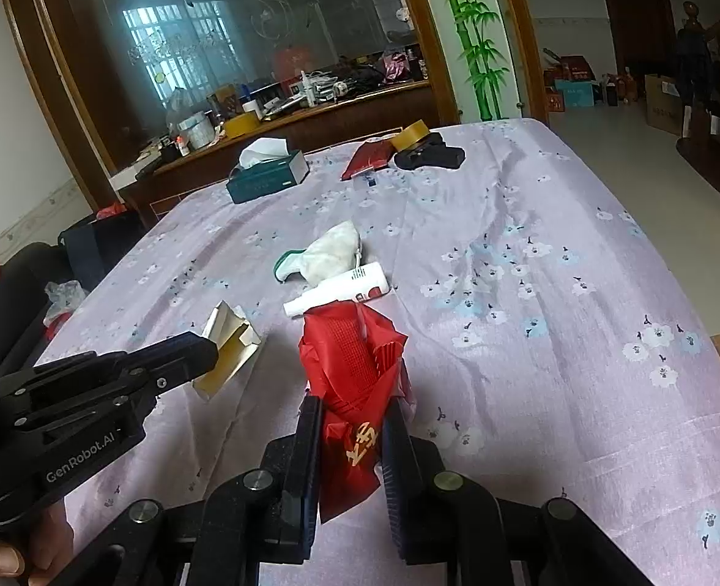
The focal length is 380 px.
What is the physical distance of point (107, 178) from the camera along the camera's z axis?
1.32m

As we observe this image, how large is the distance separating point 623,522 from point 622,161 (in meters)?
2.72

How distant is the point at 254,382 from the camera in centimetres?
29.9

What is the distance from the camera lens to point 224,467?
0.774ft

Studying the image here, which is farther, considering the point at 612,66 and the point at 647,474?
the point at 612,66

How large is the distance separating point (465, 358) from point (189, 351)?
18.0 centimetres

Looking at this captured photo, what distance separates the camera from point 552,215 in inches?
14.32

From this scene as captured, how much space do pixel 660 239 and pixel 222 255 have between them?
1.84 metres

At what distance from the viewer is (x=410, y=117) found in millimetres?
910

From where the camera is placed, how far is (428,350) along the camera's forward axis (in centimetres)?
27.1

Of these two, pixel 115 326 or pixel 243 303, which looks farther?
pixel 115 326

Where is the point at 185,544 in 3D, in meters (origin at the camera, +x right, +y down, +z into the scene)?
(-0.035, 0.050, 0.057)

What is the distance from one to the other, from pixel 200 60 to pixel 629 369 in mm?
1431

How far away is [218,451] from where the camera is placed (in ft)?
0.82

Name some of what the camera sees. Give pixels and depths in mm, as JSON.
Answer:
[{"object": "red wrapper", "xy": [353, 377], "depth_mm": 123}]

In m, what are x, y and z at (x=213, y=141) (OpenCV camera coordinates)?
(-0.452, -0.480, 1.044)

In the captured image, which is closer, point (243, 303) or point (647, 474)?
point (647, 474)

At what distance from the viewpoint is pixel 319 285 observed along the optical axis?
0.34m
